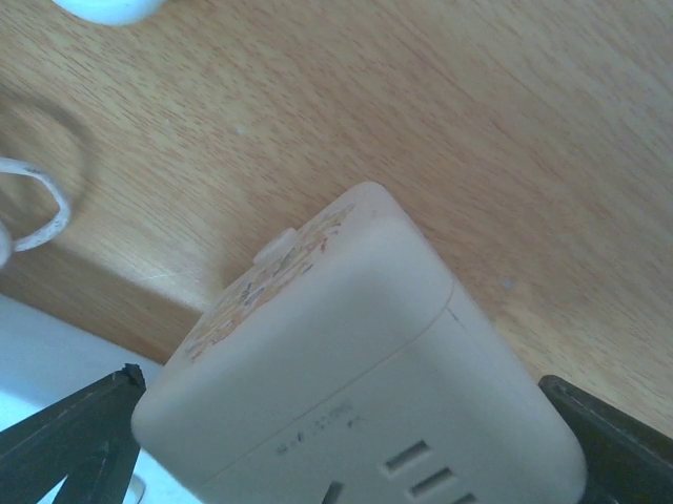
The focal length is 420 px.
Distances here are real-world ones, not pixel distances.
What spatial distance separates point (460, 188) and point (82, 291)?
0.109 meters

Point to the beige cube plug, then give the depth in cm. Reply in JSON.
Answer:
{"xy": [348, 315], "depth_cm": 5.1}

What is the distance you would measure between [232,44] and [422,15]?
0.045 metres

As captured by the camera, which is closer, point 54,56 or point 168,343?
point 54,56

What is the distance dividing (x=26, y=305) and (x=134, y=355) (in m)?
0.034

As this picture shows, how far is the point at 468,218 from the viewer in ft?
0.355

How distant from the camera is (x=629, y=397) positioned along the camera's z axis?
0.122 m

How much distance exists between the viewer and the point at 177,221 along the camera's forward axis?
0.363ft

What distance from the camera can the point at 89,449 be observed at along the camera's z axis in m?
0.062

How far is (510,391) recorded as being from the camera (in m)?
0.056

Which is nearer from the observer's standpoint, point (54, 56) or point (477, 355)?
point (477, 355)

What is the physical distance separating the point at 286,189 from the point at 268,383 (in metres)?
0.062

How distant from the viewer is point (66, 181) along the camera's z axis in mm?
108

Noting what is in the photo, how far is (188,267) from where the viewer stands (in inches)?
4.50

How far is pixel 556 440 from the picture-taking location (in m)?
0.063

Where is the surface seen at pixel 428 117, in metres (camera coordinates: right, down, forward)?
(0.023, -0.032, 0.101)

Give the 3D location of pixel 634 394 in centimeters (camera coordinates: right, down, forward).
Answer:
(9.0, 4.3, 12.2)
